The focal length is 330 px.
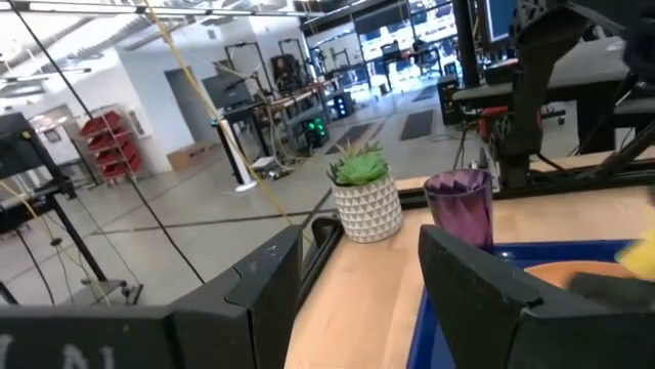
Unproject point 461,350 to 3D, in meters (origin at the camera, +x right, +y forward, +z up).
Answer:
(0.032, 0.081, -0.040)

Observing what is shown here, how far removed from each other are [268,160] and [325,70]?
2.116 meters

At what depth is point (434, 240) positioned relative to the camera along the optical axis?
3.68 inches

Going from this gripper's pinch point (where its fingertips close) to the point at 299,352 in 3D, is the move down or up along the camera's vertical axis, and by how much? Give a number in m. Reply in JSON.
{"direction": "down", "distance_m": 0.213}

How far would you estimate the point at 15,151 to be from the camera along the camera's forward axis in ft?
6.307

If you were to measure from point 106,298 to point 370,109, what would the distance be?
4664 mm

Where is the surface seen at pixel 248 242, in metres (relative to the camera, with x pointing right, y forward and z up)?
(-0.696, 2.815, -0.464)

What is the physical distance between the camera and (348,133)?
16.855 ft

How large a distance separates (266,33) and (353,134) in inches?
92.15

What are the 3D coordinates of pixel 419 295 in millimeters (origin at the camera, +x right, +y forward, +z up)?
(134, 498, -162)

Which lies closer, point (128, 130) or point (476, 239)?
point (476, 239)

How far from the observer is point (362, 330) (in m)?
0.467

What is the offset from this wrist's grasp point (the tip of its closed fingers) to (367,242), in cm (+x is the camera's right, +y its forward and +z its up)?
(6.6, 56.3, -9.2)

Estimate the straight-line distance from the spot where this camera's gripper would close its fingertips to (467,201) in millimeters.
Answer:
358

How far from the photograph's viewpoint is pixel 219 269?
2530 millimetres

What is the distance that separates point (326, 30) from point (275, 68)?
1.180 meters

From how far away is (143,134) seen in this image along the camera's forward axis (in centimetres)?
562.1

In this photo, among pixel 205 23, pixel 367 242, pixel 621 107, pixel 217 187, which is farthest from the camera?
pixel 205 23

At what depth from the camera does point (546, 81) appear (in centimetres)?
47.9

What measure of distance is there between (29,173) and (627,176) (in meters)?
2.878

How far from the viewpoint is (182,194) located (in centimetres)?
478.9

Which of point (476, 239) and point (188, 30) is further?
point (188, 30)

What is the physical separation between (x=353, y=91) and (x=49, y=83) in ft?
15.344

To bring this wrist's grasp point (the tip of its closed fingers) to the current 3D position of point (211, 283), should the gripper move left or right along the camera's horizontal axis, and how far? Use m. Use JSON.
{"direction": "left", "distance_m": 0.035}

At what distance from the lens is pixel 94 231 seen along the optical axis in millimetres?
4022

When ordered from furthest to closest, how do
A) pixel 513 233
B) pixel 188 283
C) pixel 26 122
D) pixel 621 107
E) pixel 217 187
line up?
pixel 217 187 → pixel 188 283 → pixel 26 122 → pixel 621 107 → pixel 513 233

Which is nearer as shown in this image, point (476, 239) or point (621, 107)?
point (476, 239)
